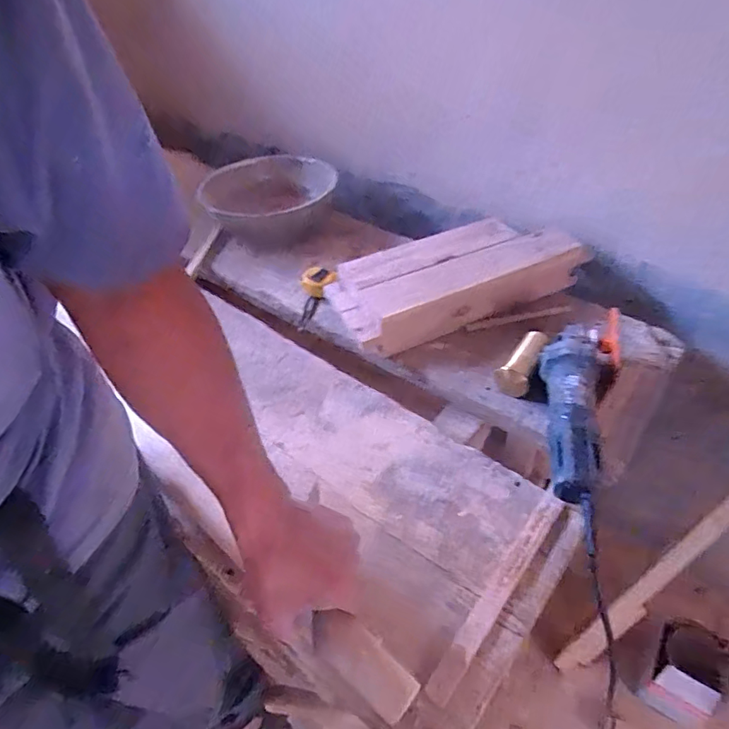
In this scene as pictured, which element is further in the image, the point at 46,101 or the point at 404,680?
the point at 404,680

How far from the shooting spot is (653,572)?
825 mm

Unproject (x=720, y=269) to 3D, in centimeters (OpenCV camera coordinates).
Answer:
(57.6, -15.3, 75.2)

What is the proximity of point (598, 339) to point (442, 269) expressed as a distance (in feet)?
0.858

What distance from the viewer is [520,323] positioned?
0.791 meters

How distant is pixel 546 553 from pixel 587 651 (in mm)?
708

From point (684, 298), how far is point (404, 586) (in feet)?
2.316

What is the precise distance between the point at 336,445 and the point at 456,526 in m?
0.186

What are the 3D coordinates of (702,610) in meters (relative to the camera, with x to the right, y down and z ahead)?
(0.810, 0.587, 1.084)

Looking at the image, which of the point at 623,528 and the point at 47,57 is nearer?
the point at 47,57

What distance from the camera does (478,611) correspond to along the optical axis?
464 millimetres

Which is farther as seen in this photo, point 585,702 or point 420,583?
point 585,702

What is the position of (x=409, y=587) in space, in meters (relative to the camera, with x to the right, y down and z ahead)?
(0.048, 0.230, 0.489)

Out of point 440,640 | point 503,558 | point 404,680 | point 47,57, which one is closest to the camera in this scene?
point 47,57

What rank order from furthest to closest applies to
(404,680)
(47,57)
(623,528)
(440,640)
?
(623,528)
(440,640)
(404,680)
(47,57)

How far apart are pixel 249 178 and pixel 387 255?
0.549m

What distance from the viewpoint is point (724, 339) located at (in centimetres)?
81.3

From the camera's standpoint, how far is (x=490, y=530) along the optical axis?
1.722ft

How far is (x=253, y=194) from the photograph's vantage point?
119.1 cm

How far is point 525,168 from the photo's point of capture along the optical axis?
888 millimetres

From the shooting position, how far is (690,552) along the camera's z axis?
30.65 inches

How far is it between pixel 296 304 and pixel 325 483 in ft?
1.302

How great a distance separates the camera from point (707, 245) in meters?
0.738
